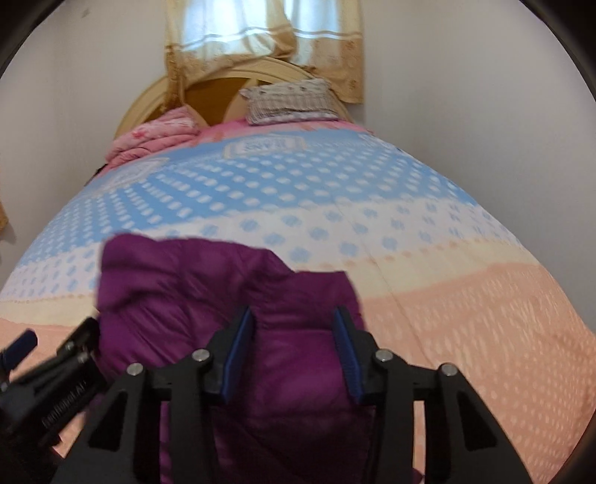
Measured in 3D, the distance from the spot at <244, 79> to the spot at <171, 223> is 53.3 inches.
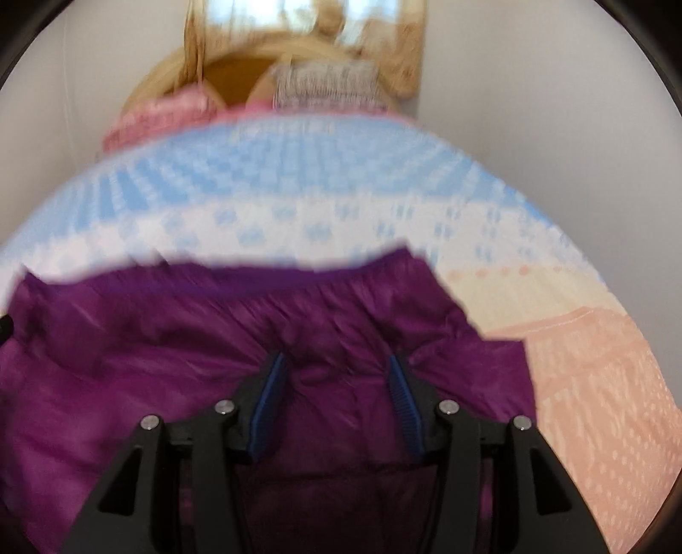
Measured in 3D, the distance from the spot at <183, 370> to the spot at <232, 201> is 10.0 inches.
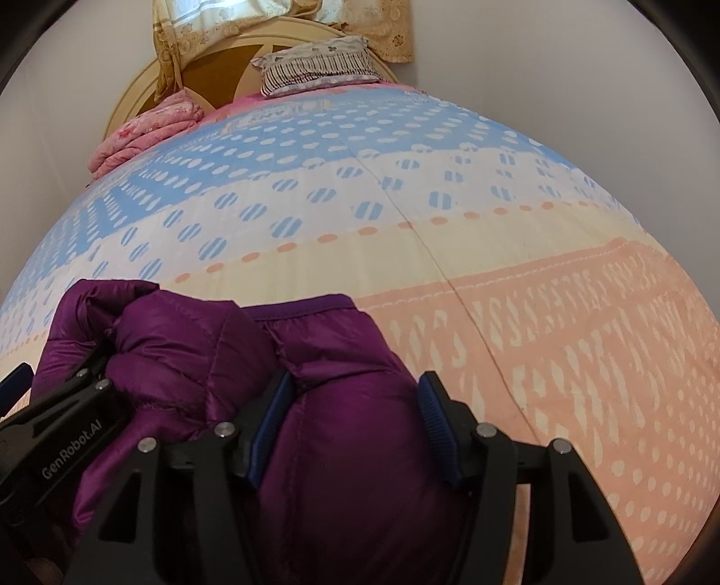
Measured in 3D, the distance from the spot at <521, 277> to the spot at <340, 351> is 5.5 inches.
